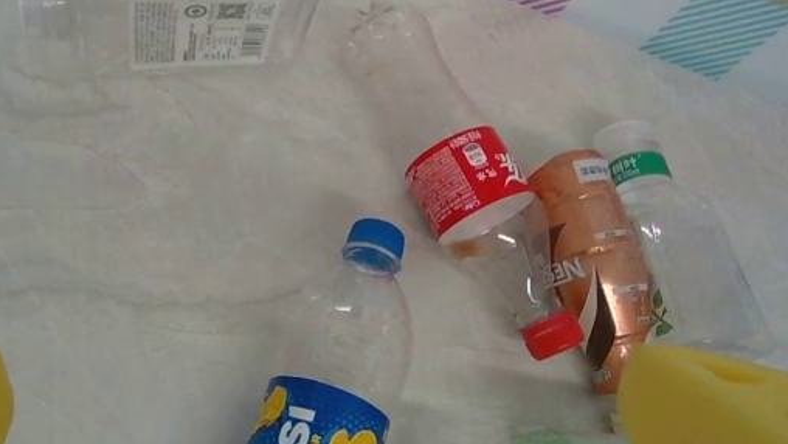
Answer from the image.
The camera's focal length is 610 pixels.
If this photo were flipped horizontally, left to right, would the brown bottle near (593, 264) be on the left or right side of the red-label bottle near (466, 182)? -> Left.
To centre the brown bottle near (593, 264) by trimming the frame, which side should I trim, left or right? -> Left.
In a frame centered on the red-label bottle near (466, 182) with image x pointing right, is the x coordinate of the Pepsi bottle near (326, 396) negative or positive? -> Negative.
